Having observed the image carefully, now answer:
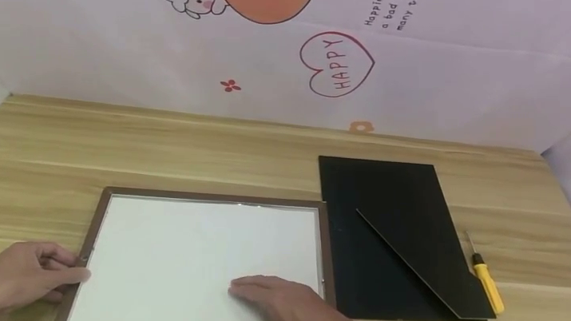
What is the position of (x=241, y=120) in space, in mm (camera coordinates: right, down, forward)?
(-81, -79, 684)

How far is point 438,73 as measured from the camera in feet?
1.910

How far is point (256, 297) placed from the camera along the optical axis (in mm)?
436

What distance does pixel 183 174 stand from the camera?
0.576m

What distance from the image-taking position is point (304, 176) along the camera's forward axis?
62.5cm

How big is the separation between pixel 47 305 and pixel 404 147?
0.622 meters

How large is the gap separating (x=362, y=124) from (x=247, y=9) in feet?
1.029

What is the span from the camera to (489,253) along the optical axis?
58.8 cm

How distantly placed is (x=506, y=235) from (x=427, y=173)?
16.2cm

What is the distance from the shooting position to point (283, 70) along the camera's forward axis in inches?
23.21

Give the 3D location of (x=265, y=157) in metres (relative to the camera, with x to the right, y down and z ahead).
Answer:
(-0.033, -0.006, 0.630)

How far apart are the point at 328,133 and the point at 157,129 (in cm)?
30.2

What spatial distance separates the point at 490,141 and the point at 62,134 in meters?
0.757

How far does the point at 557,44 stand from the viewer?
531mm

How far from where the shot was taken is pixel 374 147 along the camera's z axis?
0.708 meters

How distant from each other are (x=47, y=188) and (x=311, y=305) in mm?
413

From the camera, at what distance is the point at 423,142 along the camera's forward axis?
727 mm

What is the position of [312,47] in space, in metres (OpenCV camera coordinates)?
(0.038, -0.178, 0.547)
